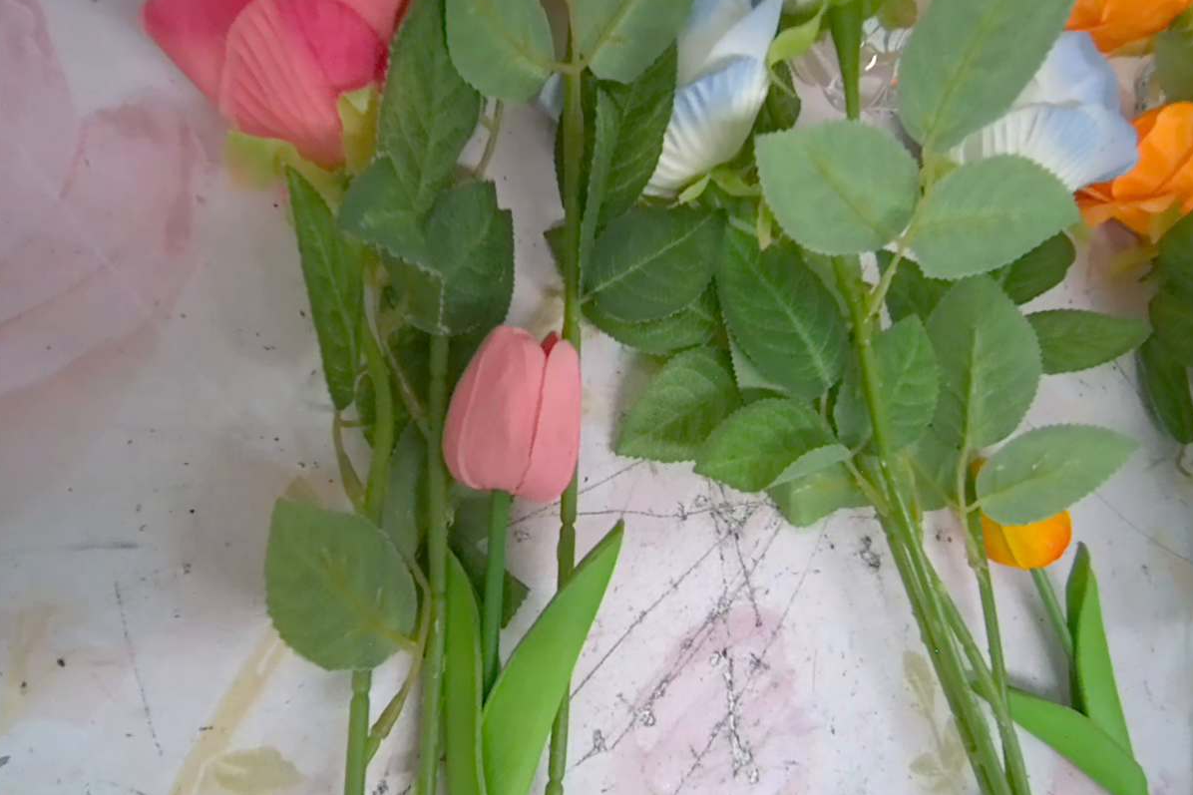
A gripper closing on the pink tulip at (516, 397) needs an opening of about 34 millimetres.
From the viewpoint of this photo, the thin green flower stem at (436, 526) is 188 millimetres away.
